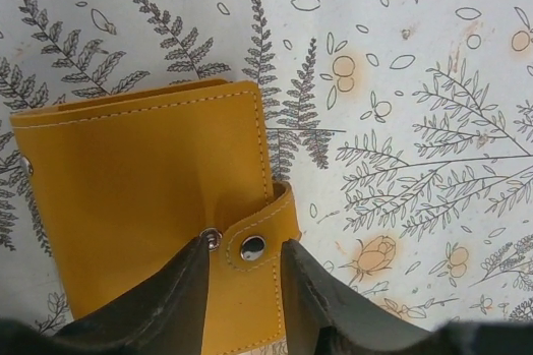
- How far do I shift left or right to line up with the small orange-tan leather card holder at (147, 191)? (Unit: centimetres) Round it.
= 3 left
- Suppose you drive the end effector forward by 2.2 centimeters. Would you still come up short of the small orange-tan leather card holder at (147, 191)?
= No.
